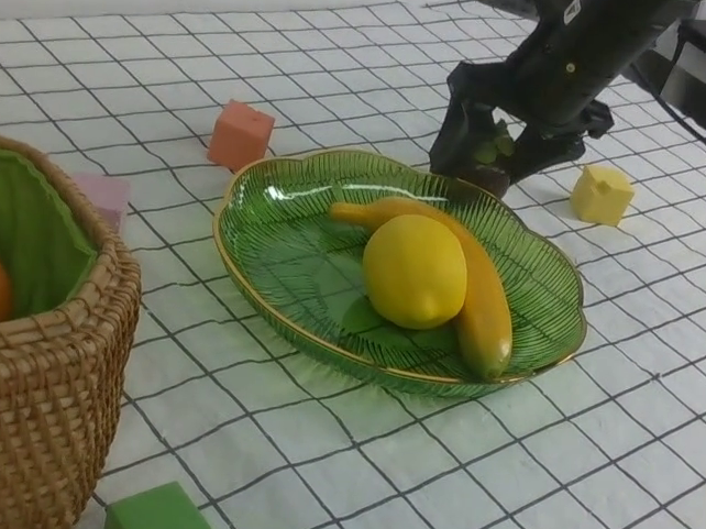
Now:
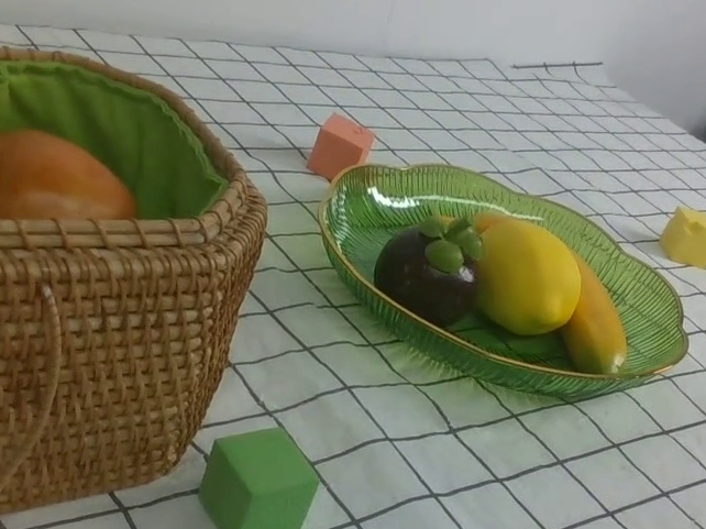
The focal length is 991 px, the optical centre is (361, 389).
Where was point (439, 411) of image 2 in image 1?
[342, 426]
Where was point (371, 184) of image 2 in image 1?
[269, 181]
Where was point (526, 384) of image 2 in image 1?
[427, 391]
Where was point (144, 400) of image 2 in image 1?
[31, 480]
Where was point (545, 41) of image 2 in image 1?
out of view
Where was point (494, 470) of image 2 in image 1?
[396, 483]
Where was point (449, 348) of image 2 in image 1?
[345, 363]
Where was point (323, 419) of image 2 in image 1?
[225, 451]
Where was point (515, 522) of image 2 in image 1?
out of view
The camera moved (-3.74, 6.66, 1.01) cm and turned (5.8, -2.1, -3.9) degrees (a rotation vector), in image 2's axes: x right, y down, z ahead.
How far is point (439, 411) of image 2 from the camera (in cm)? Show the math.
In image 1: (342, 426)
Lens distortion: small
With the camera's turn undone = (342, 426) rotated by (-5.8, 2.1, 3.9) degrees = (372, 527)
Shift in y = 527 - 411 = 116 px
Pixels from centre = 527 - 389 = 138 px
Depth = (focal length * move down - pixels from centre * move ahead) / shift = (991 * 6.66 - 138 * 1.01) / 116 = (6600.06 - 139.38) / 116 = 6460.68 / 116 = 55.7 cm
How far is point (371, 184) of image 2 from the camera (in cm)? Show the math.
In image 1: (269, 181)
Lens distortion: small
With the camera's turn undone = (269, 181) rotated by (-5.8, 2.1, 3.9) degrees = (317, 280)
Shift in y = 280 - 184 = 96 px
Pixels from centre = 280 - 389 = -109 px
Depth = (focal length * move down - pixels from centre * move ahead) / shift = (991 * 6.66 - (-109) * 1.01) / 96 = (6600.06 - (-110.09)) / 96 = 6710.15 / 96 = 69.9 cm
